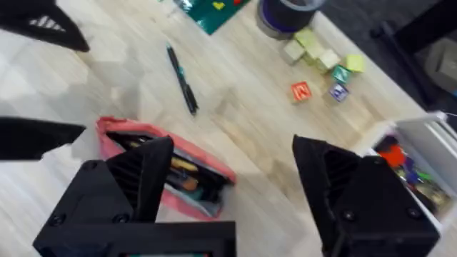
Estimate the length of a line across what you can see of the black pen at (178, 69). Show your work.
Real size: about 13.5 cm
Opposite edges: (169, 45), (195, 113)
Size in the image = sqrt((195 - 169)^2 + (113 - 45)^2) = 73 px
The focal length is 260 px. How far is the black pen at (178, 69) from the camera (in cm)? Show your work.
Distance from the camera = focal length * real size / size in the image = 260 * 13.5 / 73 = 48.1 cm
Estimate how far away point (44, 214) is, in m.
0.421
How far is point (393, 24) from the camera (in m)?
1.522
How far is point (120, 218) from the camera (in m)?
0.111
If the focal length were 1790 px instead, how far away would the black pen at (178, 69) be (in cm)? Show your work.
Distance from the camera = focal length * real size / size in the image = 1790 * 13.5 / 73 = 331.0 cm
